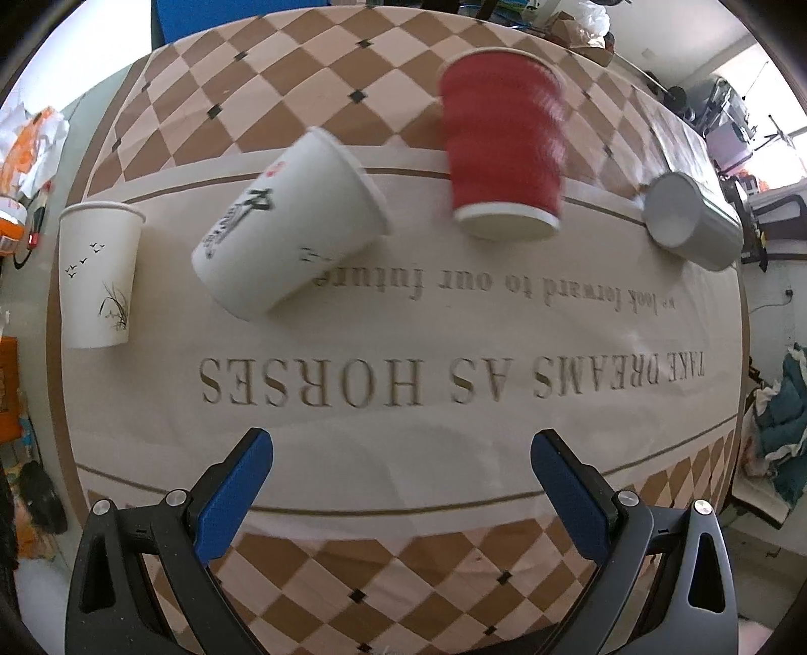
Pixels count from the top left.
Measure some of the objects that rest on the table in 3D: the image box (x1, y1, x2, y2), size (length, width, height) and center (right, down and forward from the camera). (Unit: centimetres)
white paper cup: [192, 128, 388, 320]; [8.7, 5.7, 7.2]; [-5.9, -4.3, 14.8] cm

